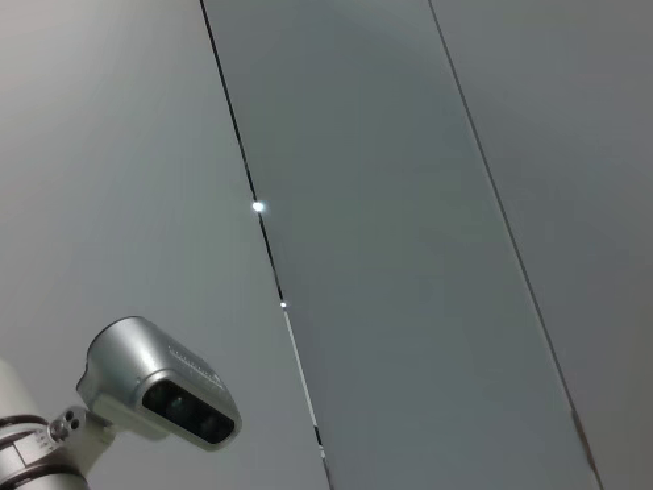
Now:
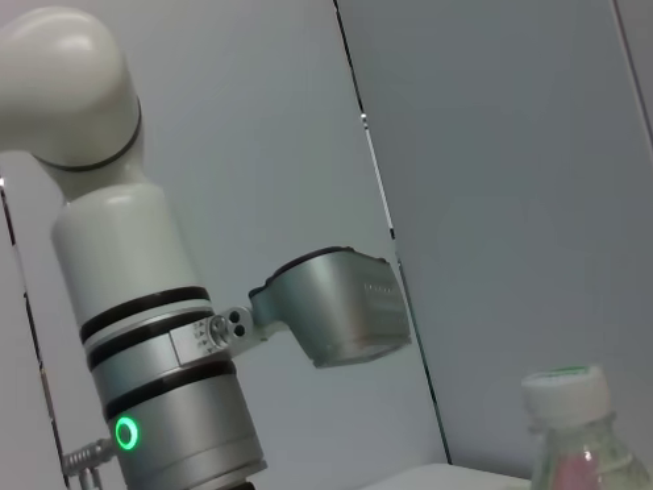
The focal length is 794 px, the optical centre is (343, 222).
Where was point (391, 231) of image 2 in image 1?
[315, 428]
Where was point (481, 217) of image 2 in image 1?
[401, 408]
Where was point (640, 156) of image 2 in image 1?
[538, 347]
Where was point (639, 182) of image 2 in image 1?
[540, 371]
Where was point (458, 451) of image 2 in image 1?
out of view
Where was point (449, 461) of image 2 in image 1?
out of view
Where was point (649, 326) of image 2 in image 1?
out of view
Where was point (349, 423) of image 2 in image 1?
out of view
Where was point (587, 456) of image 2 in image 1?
out of view
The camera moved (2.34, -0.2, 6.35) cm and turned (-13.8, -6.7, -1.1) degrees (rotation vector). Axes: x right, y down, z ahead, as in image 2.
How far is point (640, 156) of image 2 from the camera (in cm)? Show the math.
Match in image 1: (538, 347)
Lens distortion: small
With the camera's turn undone = (538, 347) rotated by (13.8, 6.7, 1.1) degrees = (637, 160)
Shift in y = 160 − 156 = 4 px, too small to triangulate
Depth ≈ 59.7 cm
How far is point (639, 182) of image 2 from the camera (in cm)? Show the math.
Match in image 1: (540, 371)
Lens distortion: small
With the camera's turn undone = (540, 371) rotated by (13.8, 6.7, 1.1) degrees = (637, 184)
Shift in x = 637 − 639 = -2 px, too small to triangulate
Depth ≈ 60.3 cm
